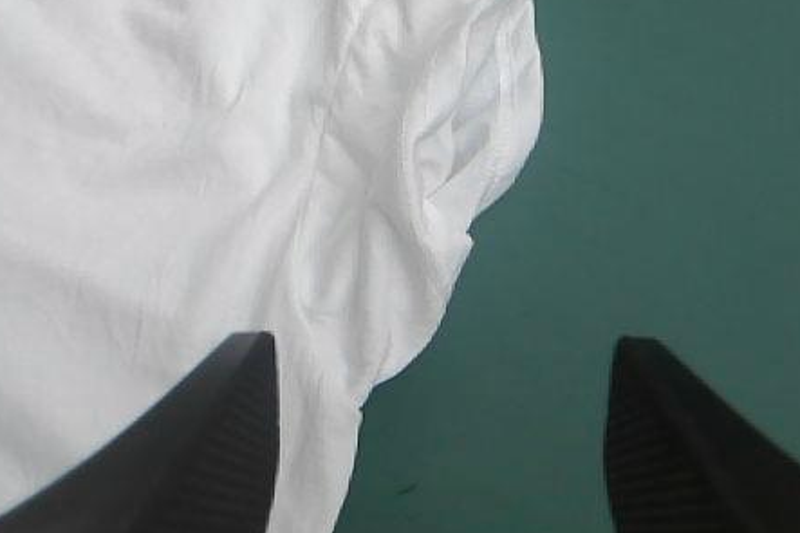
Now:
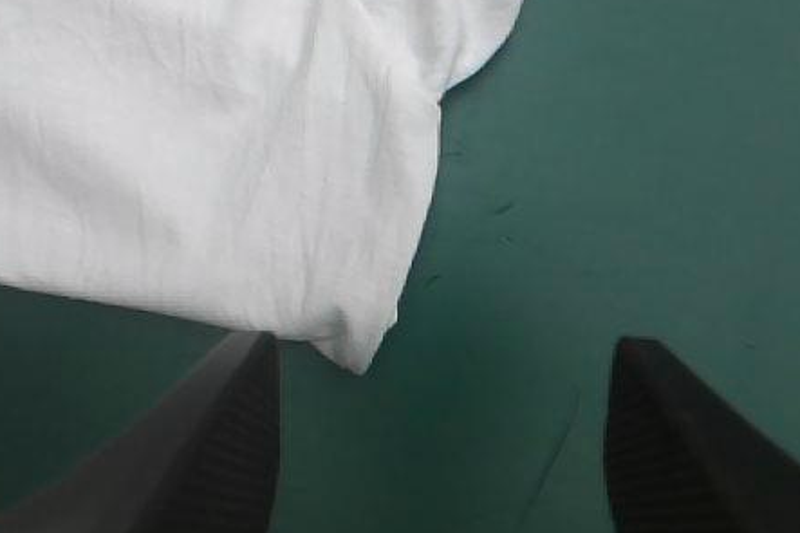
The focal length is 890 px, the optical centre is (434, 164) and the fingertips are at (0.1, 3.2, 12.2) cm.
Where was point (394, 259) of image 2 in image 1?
out of view
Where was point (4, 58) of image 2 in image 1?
out of view
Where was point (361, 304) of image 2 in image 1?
out of view
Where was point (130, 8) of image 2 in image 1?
[96, 291]
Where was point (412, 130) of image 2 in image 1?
[335, 435]
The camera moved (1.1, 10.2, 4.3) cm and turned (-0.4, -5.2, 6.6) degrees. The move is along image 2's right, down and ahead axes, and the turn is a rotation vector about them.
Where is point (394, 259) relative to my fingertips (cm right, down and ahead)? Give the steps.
In image 1: out of view, so can't triangulate
Depth ≈ 25.9 cm
Right of the camera = (x - centre x) × depth / focal length = (394 - 434) × 25.9 / 890 = -1.2 cm
Down from the camera = (y - centre y) × depth / focal length = (259 - 164) × 25.9 / 890 = 2.8 cm
From the fingertips = (right, down, depth) - fingertips = (-1.2, 2.8, 25.9) - (0.1, 3.2, 12.2) = (-1.3, -0.4, 13.7) cm
Between the fingers? no
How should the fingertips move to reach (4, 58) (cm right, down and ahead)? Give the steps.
In image 1: out of view, so can't triangulate
Depth ≈ 27.8 cm
Right of the camera = (x - centre x) × depth / focal length = (4 - 434) × 27.8 / 890 = -13.4 cm
Down from the camera = (y - centre y) × depth / focal length = (58 - 164) × 27.8 / 890 = -3.3 cm
From the fingertips = (right, down, depth) - fingertips = (-13.4, -3.3, 27.8) - (0.1, 3.2, 12.2) = (-13.5, -6.5, 15.6) cm
Between the fingers? no
